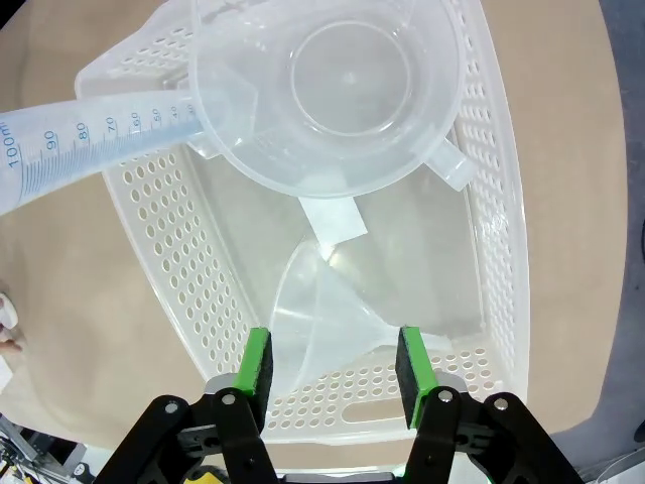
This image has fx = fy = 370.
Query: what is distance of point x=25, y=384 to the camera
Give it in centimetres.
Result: ~46.3 centimetres.
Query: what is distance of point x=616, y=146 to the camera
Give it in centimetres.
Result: ~19.9 centimetres.
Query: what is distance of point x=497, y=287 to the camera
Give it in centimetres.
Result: ~22.7 centimetres.
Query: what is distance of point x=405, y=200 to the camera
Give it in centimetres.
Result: ~24.4 centimetres.
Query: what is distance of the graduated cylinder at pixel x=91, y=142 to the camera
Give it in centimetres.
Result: ~11.3 centimetres.
